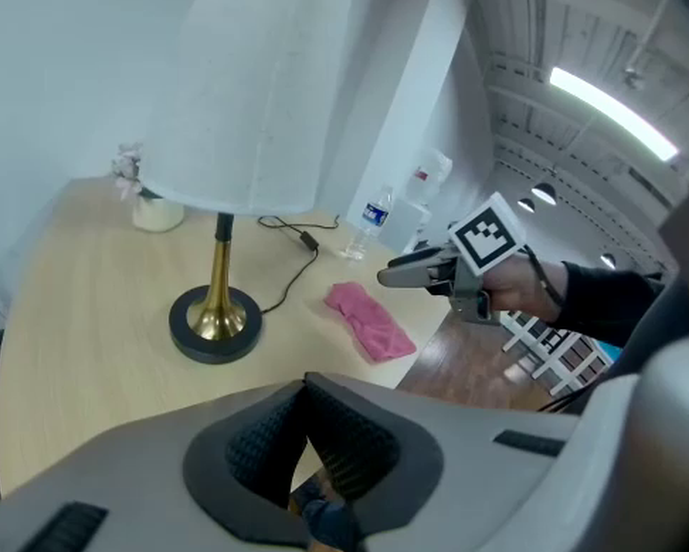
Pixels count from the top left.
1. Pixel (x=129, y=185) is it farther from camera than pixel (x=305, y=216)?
no
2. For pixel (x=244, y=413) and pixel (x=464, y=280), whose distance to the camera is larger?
pixel (x=464, y=280)
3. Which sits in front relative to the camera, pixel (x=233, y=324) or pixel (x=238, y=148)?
pixel (x=238, y=148)
